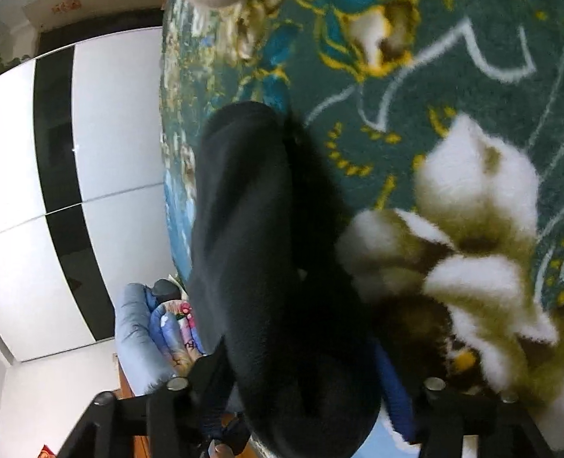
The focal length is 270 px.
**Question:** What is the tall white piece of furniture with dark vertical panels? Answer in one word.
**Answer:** Wardrobe

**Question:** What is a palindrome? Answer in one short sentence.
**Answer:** A palindrome is a word or phrase that reads the same forwards and backwards.

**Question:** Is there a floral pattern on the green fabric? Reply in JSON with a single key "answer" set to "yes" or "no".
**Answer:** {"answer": "yes"}

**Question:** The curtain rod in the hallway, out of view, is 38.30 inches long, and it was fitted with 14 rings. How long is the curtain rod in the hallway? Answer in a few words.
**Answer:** 38.30 inches

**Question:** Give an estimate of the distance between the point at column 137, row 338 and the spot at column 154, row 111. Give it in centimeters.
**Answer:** About 124.3 cm

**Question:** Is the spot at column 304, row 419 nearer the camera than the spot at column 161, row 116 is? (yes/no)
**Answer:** Yes

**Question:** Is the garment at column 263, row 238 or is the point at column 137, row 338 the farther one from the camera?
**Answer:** The point at column 137, row 338

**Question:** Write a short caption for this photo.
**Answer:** Dark cloth on a floral blanket

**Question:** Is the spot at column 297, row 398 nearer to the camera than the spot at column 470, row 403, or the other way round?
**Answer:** The spot at column 470, row 403

